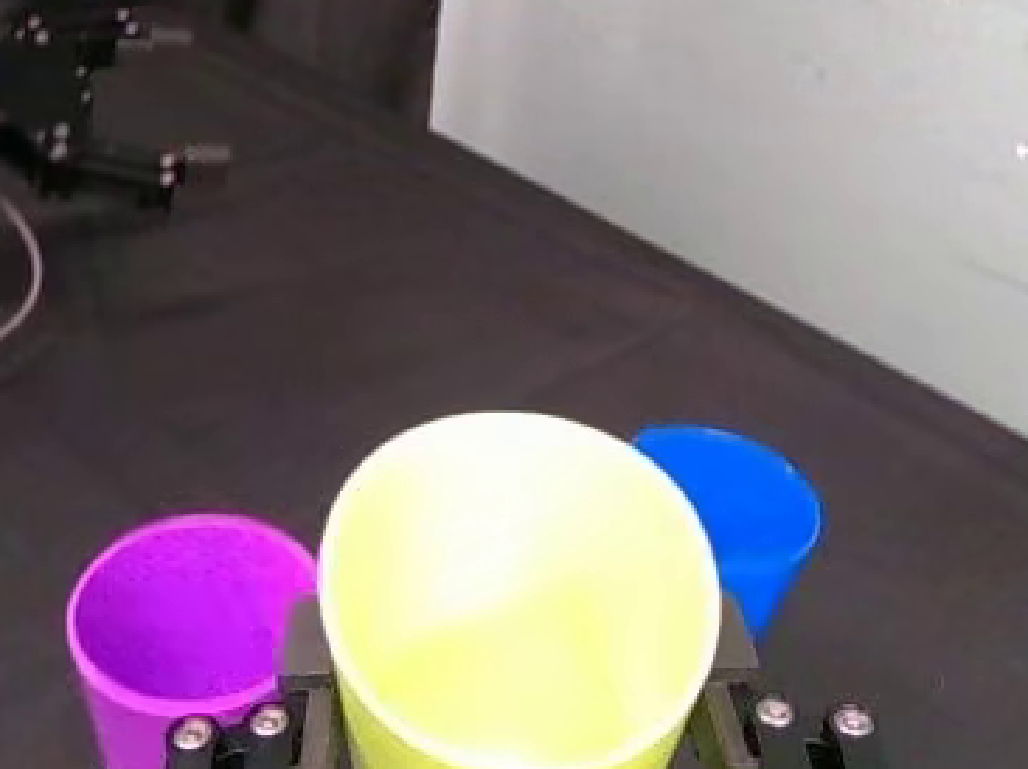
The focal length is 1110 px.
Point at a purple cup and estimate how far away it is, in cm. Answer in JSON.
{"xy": [178, 610], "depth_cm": 30.6}
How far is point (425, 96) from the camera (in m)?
0.976
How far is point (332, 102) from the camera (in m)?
0.791
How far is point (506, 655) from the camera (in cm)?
18.9
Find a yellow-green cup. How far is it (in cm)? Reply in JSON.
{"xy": [521, 602], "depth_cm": 18.6}
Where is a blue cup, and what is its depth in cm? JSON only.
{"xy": [756, 506], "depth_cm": 35.4}
